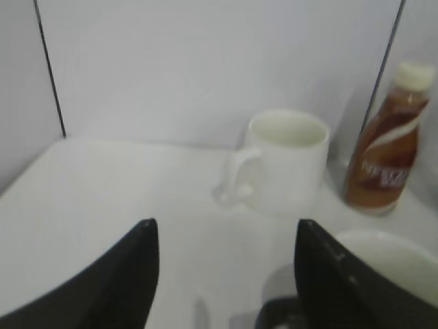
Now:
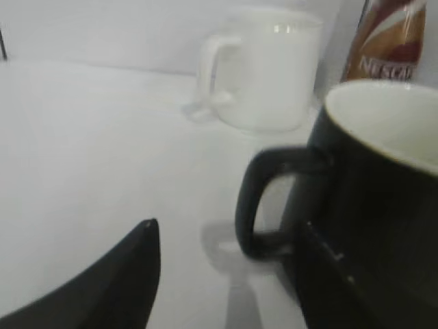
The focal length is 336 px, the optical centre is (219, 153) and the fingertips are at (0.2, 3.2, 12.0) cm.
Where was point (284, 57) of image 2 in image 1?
[294, 167]
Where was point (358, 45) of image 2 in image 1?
[361, 150]
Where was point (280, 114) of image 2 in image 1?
[292, 203]
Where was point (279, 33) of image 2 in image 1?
[290, 151]
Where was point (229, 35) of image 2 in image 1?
[251, 150]
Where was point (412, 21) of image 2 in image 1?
[407, 138]
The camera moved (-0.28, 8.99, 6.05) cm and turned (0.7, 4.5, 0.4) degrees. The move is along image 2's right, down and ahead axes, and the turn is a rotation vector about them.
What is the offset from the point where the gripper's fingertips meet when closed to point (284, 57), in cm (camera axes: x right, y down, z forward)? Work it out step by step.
Same point in image 1: (294, 167)
Lens distortion: small
With the camera's turn undone = (294, 167) rotated by (-0.7, -4.5, -0.4) degrees = (267, 170)
Disparity in y = 170 - 57 = 113 px
Pixels from centre = 170 - 153 = 17 px
Depth = (focal length * move down - pixels from centre * move ahead) / disparity = (336 * 8.99 - 17 * 6.05) / 113 = (3020.64 - 102.85) / 113 = 2917.79 / 113 = 25.8 cm
Right of the camera = (x - centre x) * depth / focal length = (284 - 219) * 25.8 / 336 = 5.0 cm
Down from the camera = (y - centre y) * depth / focal length = (57 - 153) * 25.8 / 336 = -7.4 cm
Offset = (right, down, depth) - fingertips = (5.0, -7.4, 25.8) - (0.2, 3.2, 12.0) = (4.8, -10.6, 13.8) cm
Between the fingers? no
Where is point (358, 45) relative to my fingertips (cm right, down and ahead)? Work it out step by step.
Same point in image 1: (361, 150)
Lens distortion: small
With the camera's turn undone = (361, 150) rotated by (-0.7, -4.5, -0.4) degrees = (331, 153)
Disparity in y = 153 - 45 = 108 px
Pixels from centre = 153 - 153 = 0 px
Depth = (focal length * move down - pixels from centre * move ahead) / disparity = (336 * 8.99 - 0 * 6.05) / 108 = (3020.64 - 0) / 108 = 3020.64 / 108 = 28.0 cm
Right of the camera = (x - centre x) * depth / focal length = (358 - 219) * 28.0 / 336 = 11.6 cm
Down from the camera = (y - centre y) * depth / focal length = (45 - 153) * 28.0 / 336 = -9.0 cm
Offset = (right, down, depth) - fingertips = (11.6, -9.0, 28.0) - (0.2, 3.2, 12.0) = (11.4, -12.2, 16.0) cm
Between the fingers? no
